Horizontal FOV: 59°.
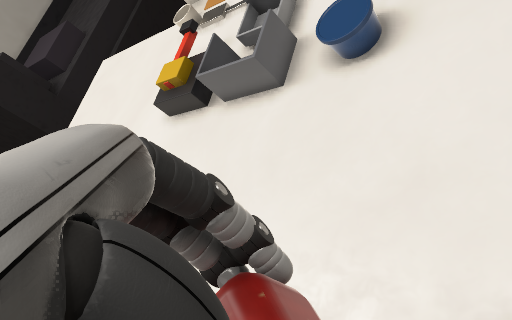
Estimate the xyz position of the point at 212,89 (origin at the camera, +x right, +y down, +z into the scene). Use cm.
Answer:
(-9.1, -14.7, 94.7)

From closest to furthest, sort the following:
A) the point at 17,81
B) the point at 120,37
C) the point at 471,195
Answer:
1. the point at 471,195
2. the point at 17,81
3. the point at 120,37

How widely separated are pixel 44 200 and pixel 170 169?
0.220 ft

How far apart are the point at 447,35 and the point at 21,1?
11.885ft

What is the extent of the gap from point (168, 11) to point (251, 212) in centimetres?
279.2

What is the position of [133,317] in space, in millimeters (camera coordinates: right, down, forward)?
(-21, 27, 79)

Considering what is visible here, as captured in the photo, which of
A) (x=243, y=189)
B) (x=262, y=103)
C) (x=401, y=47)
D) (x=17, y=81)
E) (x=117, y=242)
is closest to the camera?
(x=117, y=242)

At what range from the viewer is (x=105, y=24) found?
2.908m

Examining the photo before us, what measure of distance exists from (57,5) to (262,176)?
3.525 metres

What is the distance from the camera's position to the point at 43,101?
98.65 inches

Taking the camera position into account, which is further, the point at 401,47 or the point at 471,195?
the point at 401,47

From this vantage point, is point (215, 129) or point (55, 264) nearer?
point (55, 264)

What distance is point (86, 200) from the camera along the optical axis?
9.1cm

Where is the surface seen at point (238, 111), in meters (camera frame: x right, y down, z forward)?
(-0.036, -0.099, 0.925)

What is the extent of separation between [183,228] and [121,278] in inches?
3.96

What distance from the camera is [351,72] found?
76.3cm

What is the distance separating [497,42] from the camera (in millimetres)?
605

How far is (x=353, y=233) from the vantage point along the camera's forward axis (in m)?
0.601

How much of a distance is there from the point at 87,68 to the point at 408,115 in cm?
253.0

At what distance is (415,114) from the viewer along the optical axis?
0.633 metres

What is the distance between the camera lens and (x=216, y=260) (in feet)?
0.605

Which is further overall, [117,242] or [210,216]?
[210,216]

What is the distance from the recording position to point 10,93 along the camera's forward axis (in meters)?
2.383
